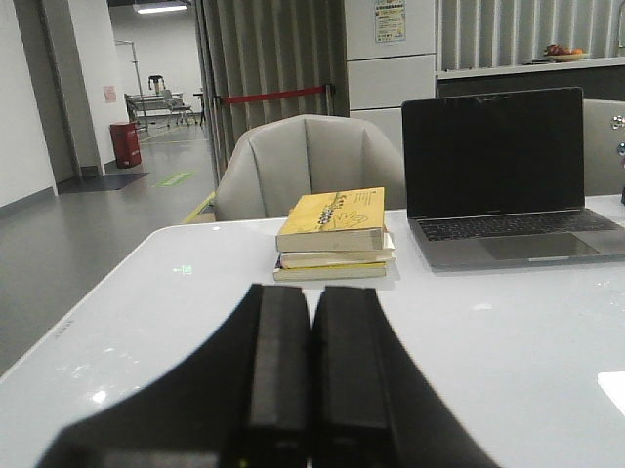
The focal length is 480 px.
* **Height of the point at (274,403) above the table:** 22.6 cm
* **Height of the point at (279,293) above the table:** 22.6 cm
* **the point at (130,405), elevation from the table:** 23.2 cm
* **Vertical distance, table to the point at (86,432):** 23.4 cm
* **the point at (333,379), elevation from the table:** 22.6 cm
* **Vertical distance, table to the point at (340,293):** 22.6 cm
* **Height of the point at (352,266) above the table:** 1.6 cm
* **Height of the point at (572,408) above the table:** 0.0 cm
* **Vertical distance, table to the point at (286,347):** 22.6 cm
